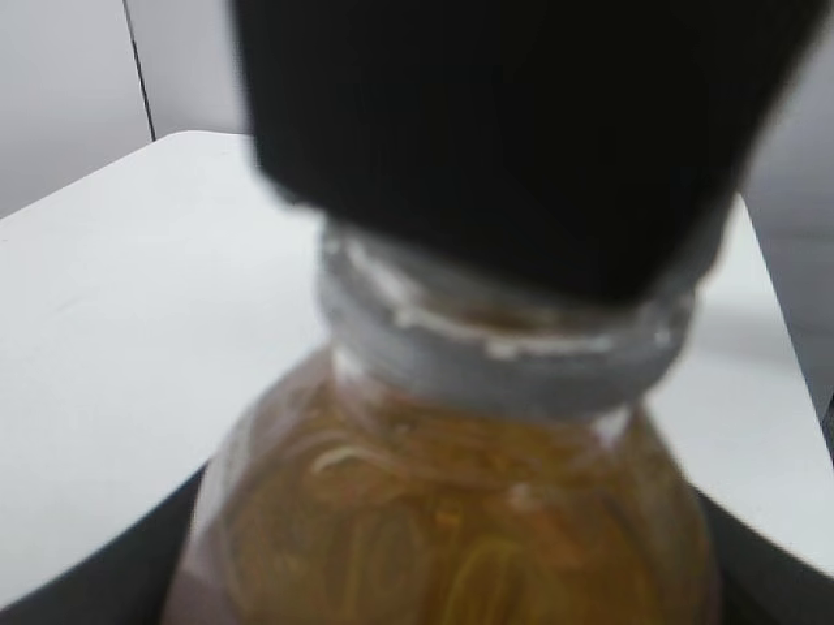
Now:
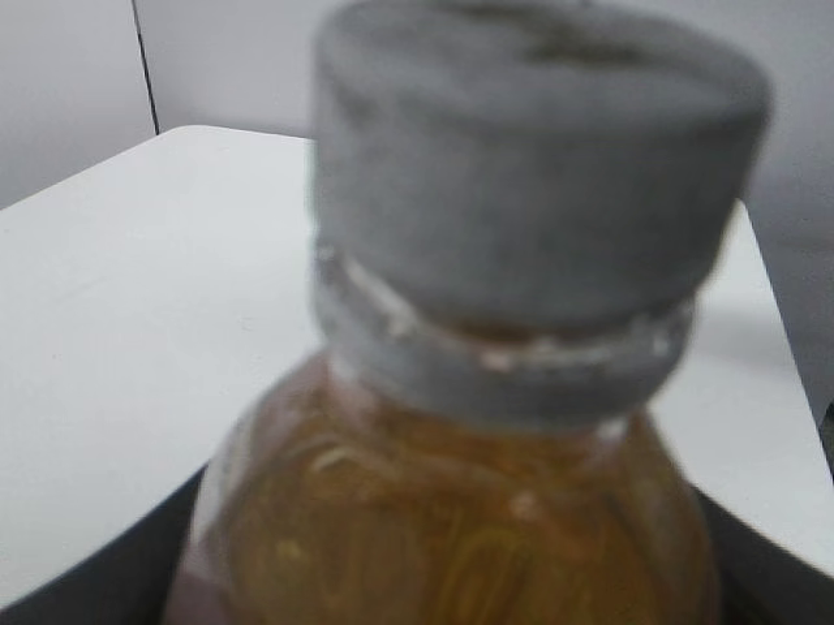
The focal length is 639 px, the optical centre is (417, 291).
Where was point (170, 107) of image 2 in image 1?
[164, 116]
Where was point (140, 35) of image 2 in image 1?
[133, 43]
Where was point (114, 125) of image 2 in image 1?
[109, 133]
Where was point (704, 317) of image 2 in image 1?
[704, 310]
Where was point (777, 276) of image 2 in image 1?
[777, 270]
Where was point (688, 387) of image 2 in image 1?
[690, 384]
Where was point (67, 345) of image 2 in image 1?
[64, 356]
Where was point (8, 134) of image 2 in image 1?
[3, 145]
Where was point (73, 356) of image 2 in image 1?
[71, 366]
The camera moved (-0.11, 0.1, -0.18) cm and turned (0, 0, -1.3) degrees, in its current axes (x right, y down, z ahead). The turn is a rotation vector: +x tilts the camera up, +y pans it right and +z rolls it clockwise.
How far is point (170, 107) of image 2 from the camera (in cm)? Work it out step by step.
Same point in image 1: (164, 116)
Lens distortion: small
With the camera's turn undone = (164, 116) rotated by (0, 0, 1.3) degrees = (168, 110)
Shift in y = 110 - 107 = 3 px, too small to triangulate
Depth by eye ≈ 74.0 cm
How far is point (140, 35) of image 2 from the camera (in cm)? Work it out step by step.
Same point in image 1: (133, 43)
Lens distortion: small
With the camera's turn undone = (133, 43) rotated by (0, 0, 1.3) degrees = (139, 37)
Shift in y = 37 - 35 = 2 px, too small to triangulate
Depth by eye ≈ 70.1 cm
